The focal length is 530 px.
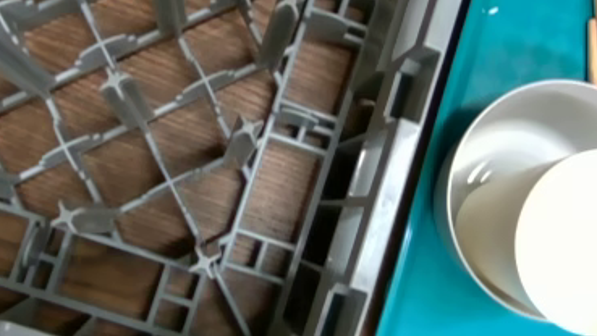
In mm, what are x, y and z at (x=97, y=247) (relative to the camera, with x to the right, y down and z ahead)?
(-107, 43, 272)

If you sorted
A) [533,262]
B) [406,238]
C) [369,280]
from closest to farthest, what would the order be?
1. [369,280]
2. [533,262]
3. [406,238]

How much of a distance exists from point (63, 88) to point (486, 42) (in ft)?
0.785

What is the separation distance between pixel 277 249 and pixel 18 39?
175 mm

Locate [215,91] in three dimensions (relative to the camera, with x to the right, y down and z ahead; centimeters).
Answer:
(-4.5, -4.1, 28.7)

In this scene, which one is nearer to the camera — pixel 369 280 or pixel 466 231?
pixel 369 280

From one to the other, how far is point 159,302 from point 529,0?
0.900 feet

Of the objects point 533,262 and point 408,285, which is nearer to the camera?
point 533,262

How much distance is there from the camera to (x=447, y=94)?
299 millimetres

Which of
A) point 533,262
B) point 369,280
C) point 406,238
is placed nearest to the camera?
point 369,280

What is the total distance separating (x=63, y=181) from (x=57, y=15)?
0.089 metres

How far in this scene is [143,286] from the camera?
27.4 cm

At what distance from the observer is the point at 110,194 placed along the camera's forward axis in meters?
0.275

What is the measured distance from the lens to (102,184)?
0.902 ft

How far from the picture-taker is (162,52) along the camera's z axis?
11.31 inches

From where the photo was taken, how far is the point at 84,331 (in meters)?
0.233

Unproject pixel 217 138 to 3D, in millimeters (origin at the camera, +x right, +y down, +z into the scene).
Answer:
(-45, -16, 289)

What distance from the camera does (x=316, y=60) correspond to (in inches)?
11.85

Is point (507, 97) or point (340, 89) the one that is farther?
point (340, 89)

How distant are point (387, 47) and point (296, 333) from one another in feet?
0.452

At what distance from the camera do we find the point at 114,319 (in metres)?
0.262

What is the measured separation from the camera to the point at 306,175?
292 millimetres

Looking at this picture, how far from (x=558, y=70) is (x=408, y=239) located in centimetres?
13.8
